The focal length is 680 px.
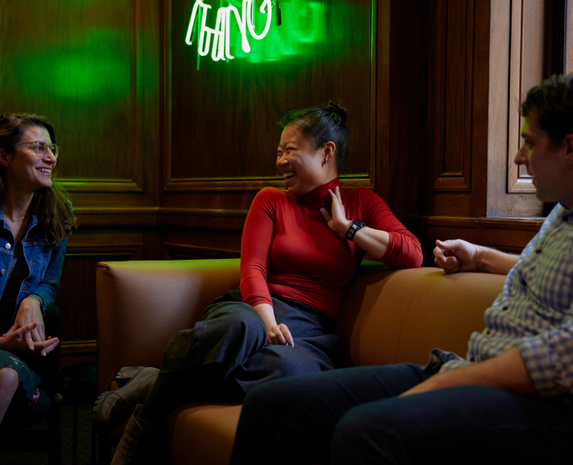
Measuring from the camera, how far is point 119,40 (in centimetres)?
365

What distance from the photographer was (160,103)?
3784mm

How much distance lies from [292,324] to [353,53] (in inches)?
43.3

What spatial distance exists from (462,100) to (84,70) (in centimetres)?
210

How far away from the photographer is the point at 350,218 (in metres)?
2.25

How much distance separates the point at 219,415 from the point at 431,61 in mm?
1467

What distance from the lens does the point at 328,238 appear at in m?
2.23

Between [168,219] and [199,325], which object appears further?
[168,219]

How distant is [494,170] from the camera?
7.49 ft

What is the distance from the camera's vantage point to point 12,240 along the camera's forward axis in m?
2.30

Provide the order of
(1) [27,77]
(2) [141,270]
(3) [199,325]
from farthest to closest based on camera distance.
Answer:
1. (1) [27,77]
2. (2) [141,270]
3. (3) [199,325]

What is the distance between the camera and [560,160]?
1385 millimetres

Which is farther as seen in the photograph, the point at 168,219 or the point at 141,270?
the point at 168,219

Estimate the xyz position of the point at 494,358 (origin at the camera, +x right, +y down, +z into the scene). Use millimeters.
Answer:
(408, 247, 1360)

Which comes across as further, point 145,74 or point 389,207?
point 145,74

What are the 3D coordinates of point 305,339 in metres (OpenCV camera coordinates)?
(0.06, 0.32, 2.06)

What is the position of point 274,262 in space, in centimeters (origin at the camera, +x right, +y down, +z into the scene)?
(-4, 10, 224)

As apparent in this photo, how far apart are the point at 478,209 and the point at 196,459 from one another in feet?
4.00

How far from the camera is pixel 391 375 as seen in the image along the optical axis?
155cm

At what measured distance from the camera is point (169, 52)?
372 cm

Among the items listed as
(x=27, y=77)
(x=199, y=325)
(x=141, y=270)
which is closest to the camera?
(x=199, y=325)

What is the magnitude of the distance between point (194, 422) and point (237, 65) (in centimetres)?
194

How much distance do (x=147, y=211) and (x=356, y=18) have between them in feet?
5.59
